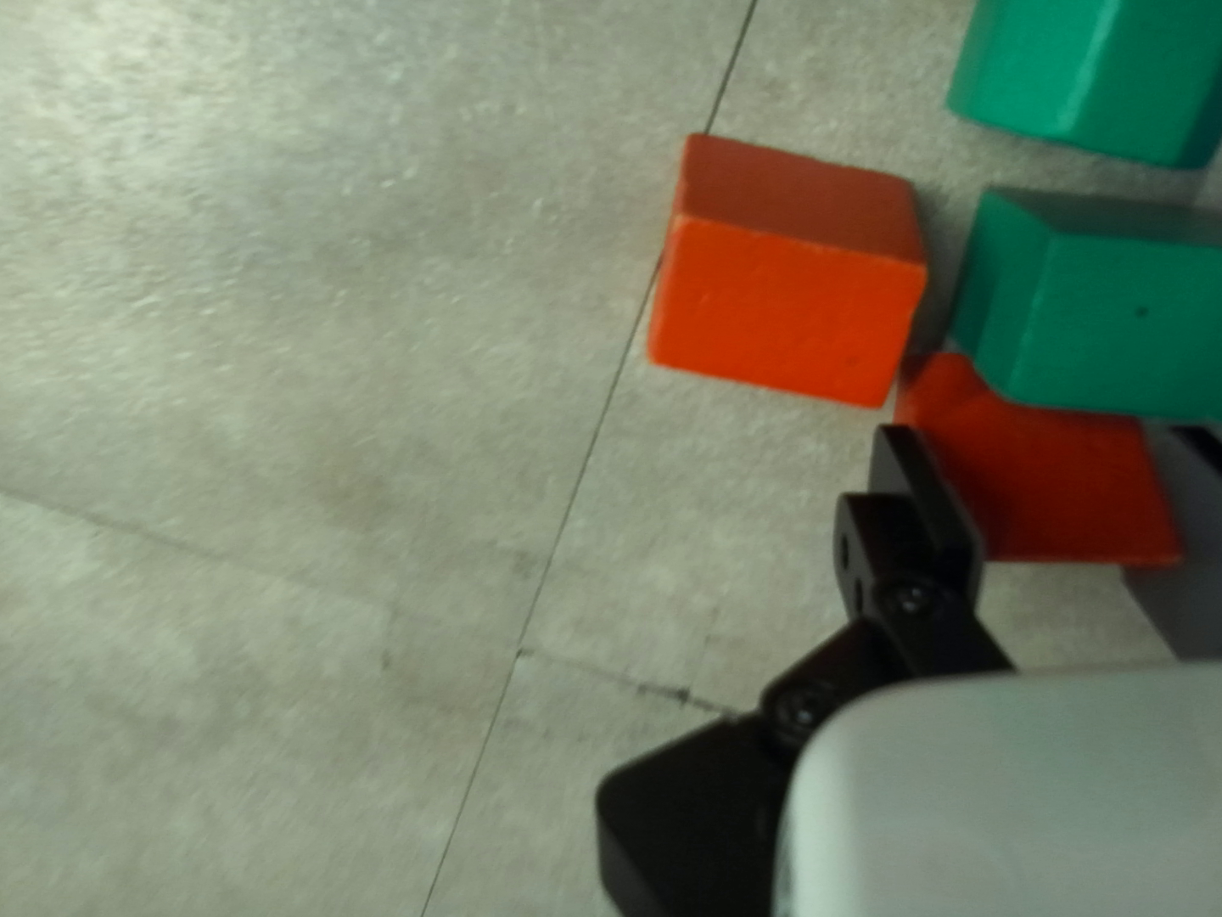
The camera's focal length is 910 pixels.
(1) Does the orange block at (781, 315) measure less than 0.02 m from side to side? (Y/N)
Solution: N
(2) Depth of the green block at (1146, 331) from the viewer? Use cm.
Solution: 13.3 cm
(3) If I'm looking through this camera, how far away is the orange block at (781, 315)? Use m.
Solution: 0.140 m
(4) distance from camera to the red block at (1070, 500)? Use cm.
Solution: 15.0 cm
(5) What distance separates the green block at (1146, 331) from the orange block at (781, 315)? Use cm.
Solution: 5.3 cm
